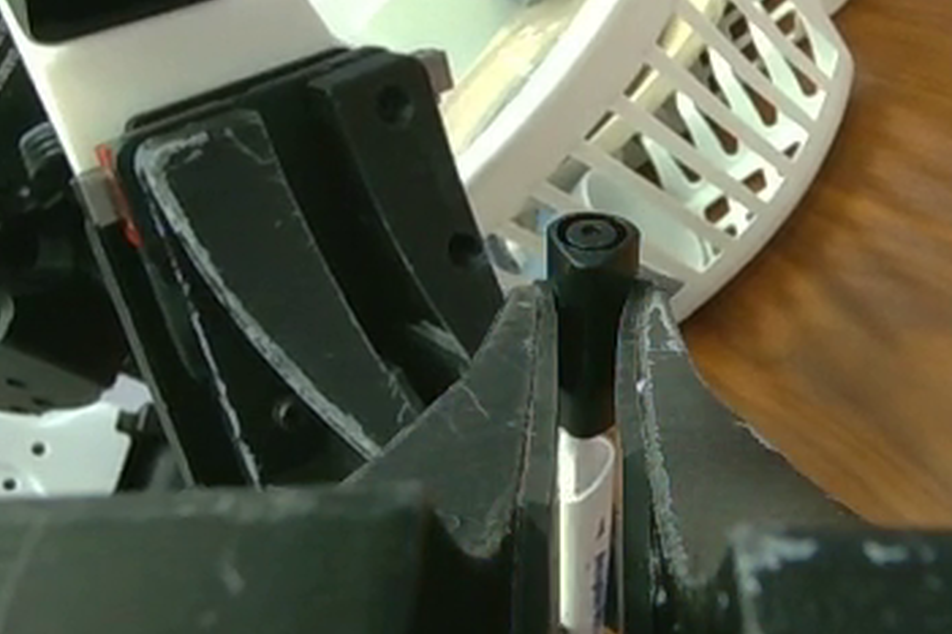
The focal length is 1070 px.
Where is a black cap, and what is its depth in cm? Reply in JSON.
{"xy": [586, 289], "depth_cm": 13.5}
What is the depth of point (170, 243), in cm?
19.4
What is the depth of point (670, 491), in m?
0.080
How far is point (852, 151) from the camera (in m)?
0.476
